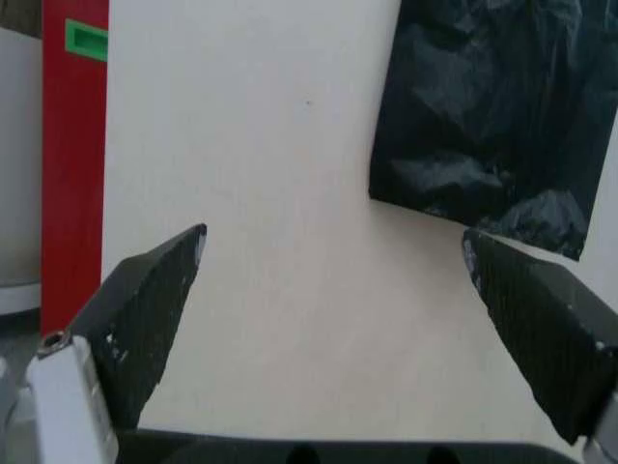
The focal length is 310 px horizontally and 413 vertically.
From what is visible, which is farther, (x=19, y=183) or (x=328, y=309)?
(x=19, y=183)

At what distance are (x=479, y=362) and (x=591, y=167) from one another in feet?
0.962

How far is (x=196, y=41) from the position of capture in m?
0.428

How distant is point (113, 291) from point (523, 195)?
0.509 m

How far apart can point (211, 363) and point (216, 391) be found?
1.54 inches

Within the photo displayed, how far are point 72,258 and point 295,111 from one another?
0.488 meters

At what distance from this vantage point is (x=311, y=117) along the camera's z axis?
1.519 ft

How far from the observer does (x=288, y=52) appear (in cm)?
44.4

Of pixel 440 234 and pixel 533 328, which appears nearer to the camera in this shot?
pixel 533 328

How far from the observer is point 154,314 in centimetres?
8.9

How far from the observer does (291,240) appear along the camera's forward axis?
19.38 inches

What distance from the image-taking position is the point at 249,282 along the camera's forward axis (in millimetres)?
497

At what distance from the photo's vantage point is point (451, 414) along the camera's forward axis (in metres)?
0.584

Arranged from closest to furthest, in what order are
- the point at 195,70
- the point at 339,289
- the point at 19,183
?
the point at 195,70 < the point at 339,289 < the point at 19,183

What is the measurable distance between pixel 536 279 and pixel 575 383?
21mm

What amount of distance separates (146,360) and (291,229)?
0.405 meters

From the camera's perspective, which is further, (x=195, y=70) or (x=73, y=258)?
(x=73, y=258)

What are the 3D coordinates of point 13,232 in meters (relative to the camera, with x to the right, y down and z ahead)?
(-0.609, 0.001, 0.634)

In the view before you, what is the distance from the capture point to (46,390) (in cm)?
6.0

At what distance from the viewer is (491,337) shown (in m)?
0.564

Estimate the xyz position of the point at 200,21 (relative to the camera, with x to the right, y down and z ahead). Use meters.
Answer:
(-0.148, -0.215, 0.424)

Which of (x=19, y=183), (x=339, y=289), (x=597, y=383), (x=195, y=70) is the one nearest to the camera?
(x=597, y=383)

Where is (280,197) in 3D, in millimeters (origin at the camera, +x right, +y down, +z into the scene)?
(-43, -40, 478)
